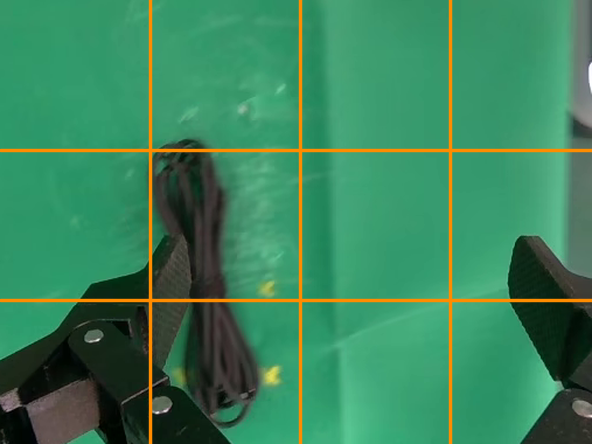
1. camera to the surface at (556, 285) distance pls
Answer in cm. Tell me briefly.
The surface at (556, 285) sits about 12.6 centimeters away.
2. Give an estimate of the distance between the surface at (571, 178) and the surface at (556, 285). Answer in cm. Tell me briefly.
I'd say 21.4 centimeters.
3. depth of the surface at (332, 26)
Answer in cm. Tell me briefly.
Estimated at 31.0 centimeters.
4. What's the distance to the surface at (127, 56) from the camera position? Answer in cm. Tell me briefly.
About 32.3 centimeters.
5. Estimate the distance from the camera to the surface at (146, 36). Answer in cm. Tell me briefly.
32.0 centimeters from the camera.
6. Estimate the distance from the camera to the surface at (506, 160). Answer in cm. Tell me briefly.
I'd say 31.1 centimeters.
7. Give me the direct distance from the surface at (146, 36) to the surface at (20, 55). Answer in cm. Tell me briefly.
Around 8.2 centimeters.
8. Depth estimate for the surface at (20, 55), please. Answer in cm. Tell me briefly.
32.8 centimeters from the camera.
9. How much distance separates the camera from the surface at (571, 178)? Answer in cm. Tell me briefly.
I'd estimate 30.7 centimeters.
